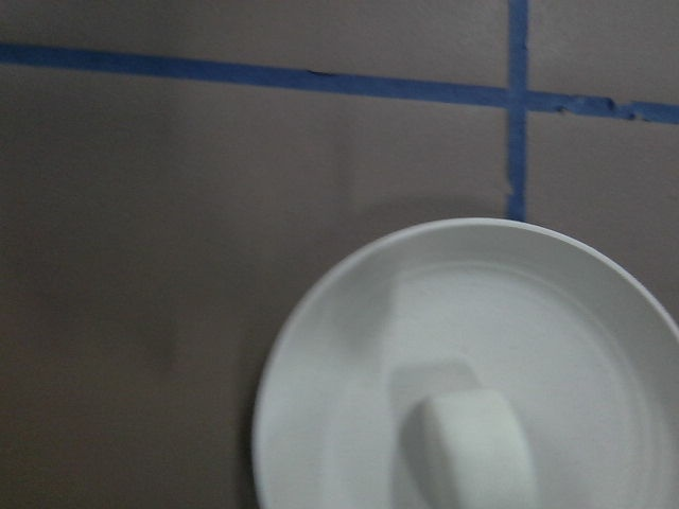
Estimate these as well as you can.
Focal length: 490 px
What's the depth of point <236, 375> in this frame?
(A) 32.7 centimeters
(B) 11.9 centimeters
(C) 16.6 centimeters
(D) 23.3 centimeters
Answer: D
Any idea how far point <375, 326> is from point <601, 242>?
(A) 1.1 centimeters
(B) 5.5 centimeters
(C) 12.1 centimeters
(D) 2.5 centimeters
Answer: C
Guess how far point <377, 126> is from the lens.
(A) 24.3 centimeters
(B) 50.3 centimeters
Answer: A
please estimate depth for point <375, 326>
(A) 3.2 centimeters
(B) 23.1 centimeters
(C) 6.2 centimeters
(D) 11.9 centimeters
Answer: B
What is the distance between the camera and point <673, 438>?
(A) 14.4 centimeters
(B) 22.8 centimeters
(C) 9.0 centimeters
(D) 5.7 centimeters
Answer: B
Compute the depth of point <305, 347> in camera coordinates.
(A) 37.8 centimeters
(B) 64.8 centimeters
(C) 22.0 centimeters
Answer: C
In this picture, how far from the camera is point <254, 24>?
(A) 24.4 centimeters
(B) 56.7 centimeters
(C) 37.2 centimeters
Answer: A
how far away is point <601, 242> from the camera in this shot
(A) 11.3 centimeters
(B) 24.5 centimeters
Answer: B
